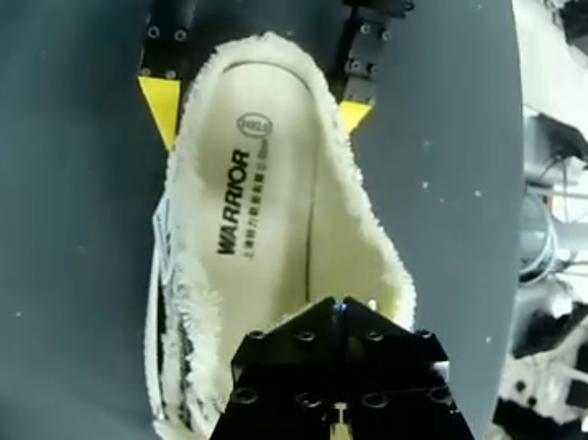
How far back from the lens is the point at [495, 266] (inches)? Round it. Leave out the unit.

10

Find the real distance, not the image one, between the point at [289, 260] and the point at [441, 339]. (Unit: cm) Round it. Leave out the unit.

15

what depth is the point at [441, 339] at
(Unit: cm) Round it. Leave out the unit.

24

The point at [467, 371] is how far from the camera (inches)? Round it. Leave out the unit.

10

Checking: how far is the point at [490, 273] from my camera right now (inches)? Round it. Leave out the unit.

10

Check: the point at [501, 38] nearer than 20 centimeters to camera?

No.

